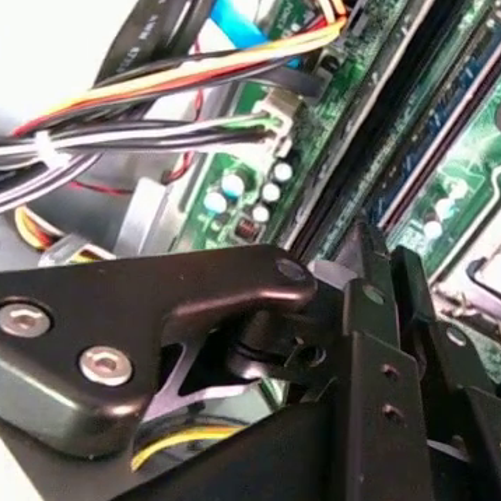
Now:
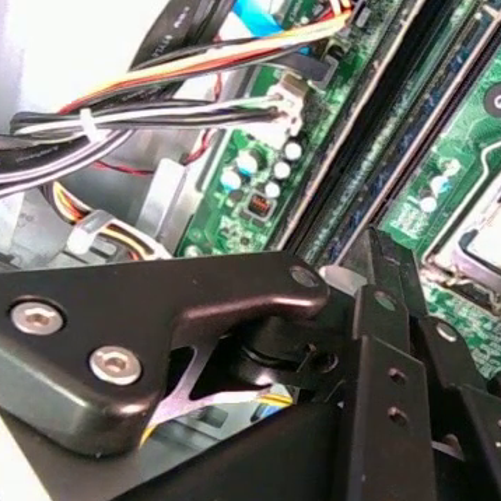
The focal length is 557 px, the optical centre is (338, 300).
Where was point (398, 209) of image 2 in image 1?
[399, 233]
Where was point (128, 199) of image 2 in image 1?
[104, 221]
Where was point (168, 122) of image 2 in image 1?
[139, 146]
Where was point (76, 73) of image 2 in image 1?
[46, 84]
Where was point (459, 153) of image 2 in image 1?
[467, 173]
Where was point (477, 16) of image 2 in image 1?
[489, 23]
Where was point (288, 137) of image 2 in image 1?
[277, 158]
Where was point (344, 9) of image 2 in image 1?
[339, 16]
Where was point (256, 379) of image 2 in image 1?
moved
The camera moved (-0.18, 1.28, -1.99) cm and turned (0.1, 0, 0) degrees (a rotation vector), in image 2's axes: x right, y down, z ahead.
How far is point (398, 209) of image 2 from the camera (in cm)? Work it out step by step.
Match in image 1: (399, 233)
Lens distortion: small
Corrected for the turn = (399, 233) rotated by (-0.1, 0, 0) degrees = (399, 234)
Disparity in y = 234 - 209 = 25 px
Pixels from centre = 234 - 300 = -66 px
Depth = (focal length * move down - pixels from centre * move ahead) / disparity = (557 * 1.28 - (-66) * (-1.99)) / 25 = (712.96 - 131.34) / 25 = 581.62 / 25 = 23.3 cm
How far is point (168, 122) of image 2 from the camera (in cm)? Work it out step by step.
Match in image 1: (139, 146)
Lens distortion: small
Corrected for the turn = (139, 146) rotated by (-0.1, 0, 0) degrees = (139, 147)
Disparity in x = 139 - 168 = -29 px
Pixels from centre = 139 - 338 = -199 px
Depth = (focal length * move right - pixels from centre * move ahead) / disparity = (557 * (-0.18) - (-199) * (-1.99)) / (-29) = (-100.26 - 396.01) / (-29) = -496.27 / (-29) = 17.1 cm
